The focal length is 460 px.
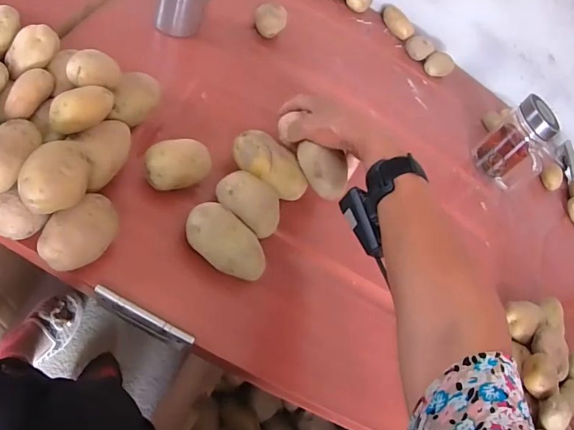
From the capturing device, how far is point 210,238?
0.432 m

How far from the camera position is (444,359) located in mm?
290

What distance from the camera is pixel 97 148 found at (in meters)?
0.402

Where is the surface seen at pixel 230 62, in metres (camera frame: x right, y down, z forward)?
(-0.074, -0.221, 0.630)

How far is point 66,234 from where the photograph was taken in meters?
0.359

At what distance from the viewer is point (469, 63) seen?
2.953 ft

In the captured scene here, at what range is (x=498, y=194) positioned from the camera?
2.445 feet

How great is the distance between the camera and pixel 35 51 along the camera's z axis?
1.323 ft

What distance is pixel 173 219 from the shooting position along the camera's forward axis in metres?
0.470

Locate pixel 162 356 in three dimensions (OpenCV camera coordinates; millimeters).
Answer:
(-219, 258, 773)

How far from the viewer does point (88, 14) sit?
1.882 ft
